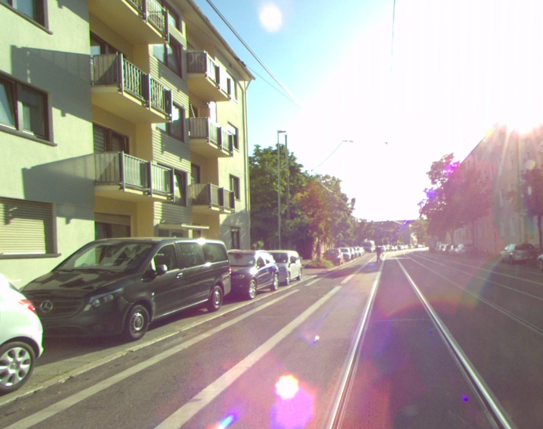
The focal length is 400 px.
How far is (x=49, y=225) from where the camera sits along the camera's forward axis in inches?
464

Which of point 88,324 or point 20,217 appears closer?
point 88,324

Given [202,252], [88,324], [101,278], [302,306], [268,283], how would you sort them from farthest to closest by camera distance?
[268,283] > [302,306] > [202,252] > [101,278] > [88,324]

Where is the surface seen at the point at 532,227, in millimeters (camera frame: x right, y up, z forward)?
(21418, -884, 28841)

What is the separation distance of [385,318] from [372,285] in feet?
23.7

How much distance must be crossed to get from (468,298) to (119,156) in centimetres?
1069

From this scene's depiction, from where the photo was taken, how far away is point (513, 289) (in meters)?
11.9

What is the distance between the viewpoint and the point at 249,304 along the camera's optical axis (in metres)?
13.0

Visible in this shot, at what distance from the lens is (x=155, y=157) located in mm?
16665

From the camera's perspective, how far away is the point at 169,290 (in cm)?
902

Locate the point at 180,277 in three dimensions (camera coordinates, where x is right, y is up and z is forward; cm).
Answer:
(-178, -139, 943)

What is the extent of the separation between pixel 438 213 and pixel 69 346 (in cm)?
5276

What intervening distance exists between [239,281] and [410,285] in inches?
267

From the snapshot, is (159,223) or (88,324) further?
(159,223)

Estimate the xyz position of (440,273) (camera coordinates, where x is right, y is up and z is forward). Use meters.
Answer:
(8.87, -3.09, 19.53)

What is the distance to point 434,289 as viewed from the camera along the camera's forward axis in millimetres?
13284

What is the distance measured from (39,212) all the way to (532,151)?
31.2 m

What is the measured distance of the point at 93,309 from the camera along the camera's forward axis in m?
7.49

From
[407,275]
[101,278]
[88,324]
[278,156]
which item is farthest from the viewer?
[278,156]

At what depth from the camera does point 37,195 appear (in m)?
11.4

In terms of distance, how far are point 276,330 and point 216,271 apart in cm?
284

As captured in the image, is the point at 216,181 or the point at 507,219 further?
the point at 507,219

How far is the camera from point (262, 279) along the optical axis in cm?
1407
